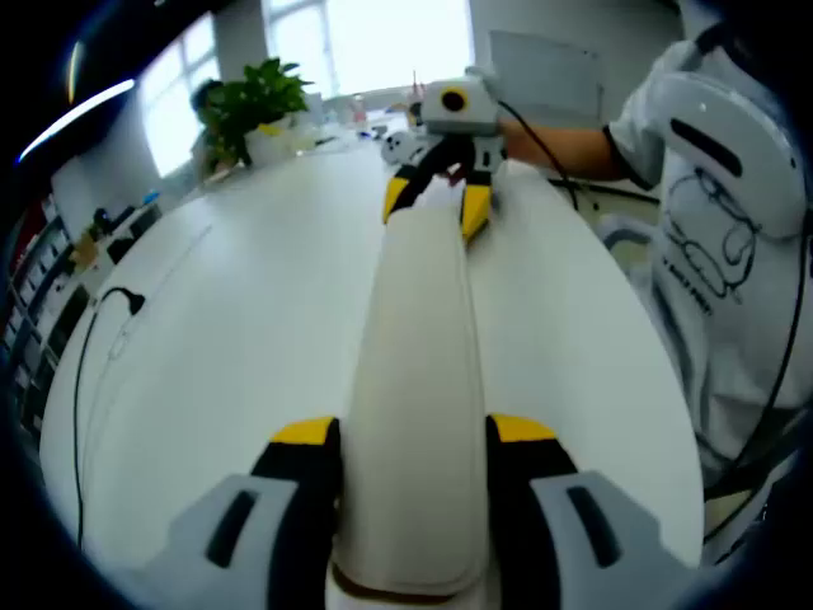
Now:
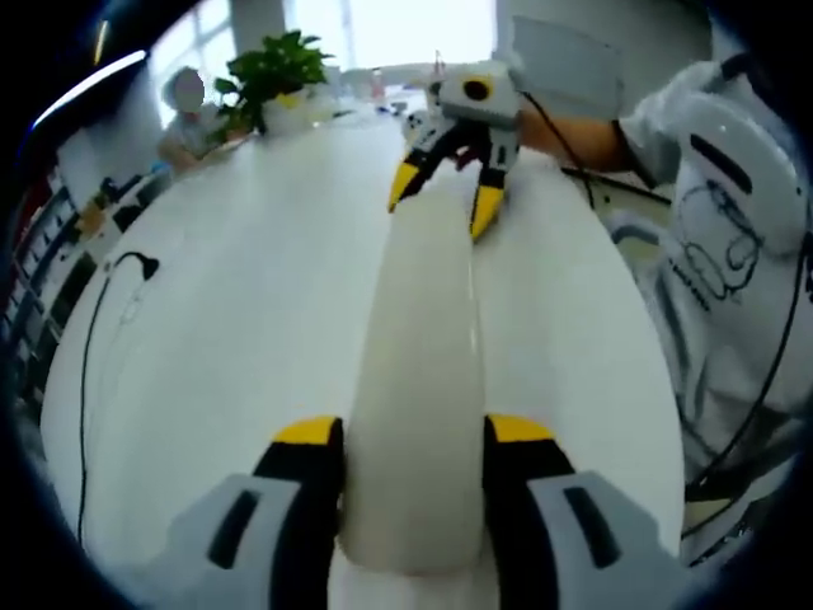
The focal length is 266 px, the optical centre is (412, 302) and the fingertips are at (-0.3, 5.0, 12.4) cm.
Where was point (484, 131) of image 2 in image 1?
[468, 142]
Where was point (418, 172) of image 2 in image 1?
[408, 184]
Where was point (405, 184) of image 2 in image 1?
[396, 196]
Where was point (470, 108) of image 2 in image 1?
[451, 121]
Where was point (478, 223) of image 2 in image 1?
[468, 222]
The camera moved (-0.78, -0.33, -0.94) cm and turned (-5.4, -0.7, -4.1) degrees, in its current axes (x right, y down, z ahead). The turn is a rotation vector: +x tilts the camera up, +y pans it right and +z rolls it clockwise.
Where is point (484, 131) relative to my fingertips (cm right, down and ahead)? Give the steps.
Match in image 1: (468, 142)
Lens distortion: too large to triangulate
Depth by eye ≈ 22.2 cm
Right of the camera ≈ 7.3 cm
Down from the camera ≈ -17.3 cm
Offset = (right, down, depth) − fingertips = (7.3, -17.3, 22.2) − (-0.3, 5.0, 12.4) = (7.6, -22.3, 9.8) cm
Is that point where the fingertips would close? no
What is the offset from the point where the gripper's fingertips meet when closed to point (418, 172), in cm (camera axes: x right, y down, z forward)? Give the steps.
Match in image 1: (408, 184)
Lens distortion: too large to triangulate
Depth by eye ≈ 21.5 cm
Right of the camera ≈ 0.5 cm
Down from the camera ≈ -11.5 cm
Offset = (right, down, depth) − fingertips = (0.5, -11.5, 21.5) − (-0.3, 5.0, 12.4) = (0.8, -16.5, 9.1) cm
Is that point where the fingertips would close? no
